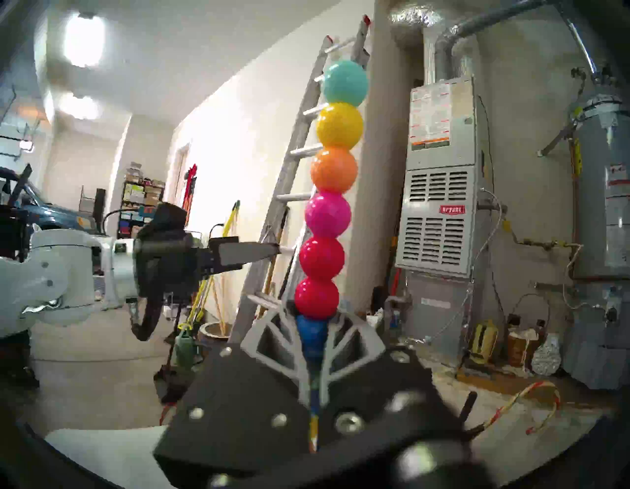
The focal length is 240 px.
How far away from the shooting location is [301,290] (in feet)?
0.358

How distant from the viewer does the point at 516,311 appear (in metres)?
1.221

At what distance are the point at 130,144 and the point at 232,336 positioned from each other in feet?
16.133

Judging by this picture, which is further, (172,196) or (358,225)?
(172,196)

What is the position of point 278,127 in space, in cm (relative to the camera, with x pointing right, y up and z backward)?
(-28.6, 97.8, -204.5)

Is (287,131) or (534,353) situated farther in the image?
(287,131)

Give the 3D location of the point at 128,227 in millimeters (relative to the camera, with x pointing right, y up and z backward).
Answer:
(-3520, 215, -4247)

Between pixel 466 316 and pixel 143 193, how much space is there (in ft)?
17.656

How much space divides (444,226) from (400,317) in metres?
0.579

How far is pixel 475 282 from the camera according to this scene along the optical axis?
3.822 feet

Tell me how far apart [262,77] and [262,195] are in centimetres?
135.2

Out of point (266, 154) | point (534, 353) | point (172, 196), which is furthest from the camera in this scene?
point (172, 196)

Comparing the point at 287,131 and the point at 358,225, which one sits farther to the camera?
the point at 287,131

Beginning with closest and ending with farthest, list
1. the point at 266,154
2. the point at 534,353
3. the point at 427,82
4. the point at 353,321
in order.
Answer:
the point at 353,321, the point at 534,353, the point at 427,82, the point at 266,154

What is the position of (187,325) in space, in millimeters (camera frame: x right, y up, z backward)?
(-1125, -780, -2067)

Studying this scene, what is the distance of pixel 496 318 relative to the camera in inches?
54.76

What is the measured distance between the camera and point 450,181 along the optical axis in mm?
1079

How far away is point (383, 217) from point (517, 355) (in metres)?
1.116

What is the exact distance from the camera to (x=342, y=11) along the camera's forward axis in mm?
1679

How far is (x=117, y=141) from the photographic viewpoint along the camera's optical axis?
5.123 m

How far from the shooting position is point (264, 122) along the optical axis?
7.250 feet

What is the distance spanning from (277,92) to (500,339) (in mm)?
2551

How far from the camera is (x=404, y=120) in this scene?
1821mm
